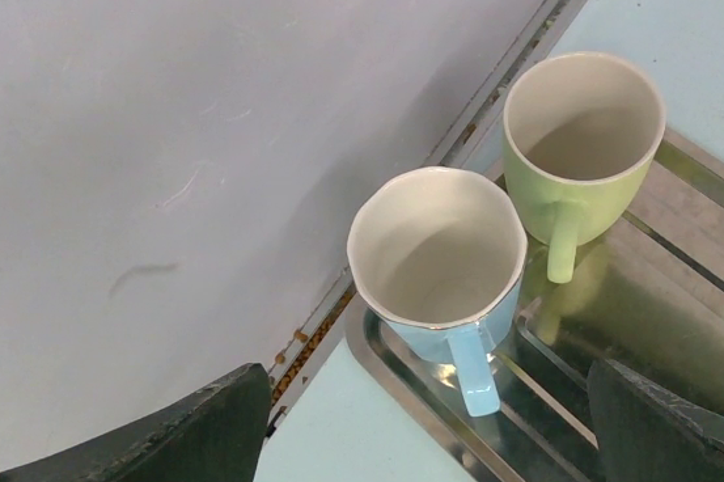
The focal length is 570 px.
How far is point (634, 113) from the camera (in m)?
0.30
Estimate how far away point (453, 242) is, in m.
0.33
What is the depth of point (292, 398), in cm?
37.2
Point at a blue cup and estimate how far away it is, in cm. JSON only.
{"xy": [437, 242], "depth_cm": 32.9}
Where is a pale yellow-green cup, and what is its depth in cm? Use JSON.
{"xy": [584, 105], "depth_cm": 32.2}
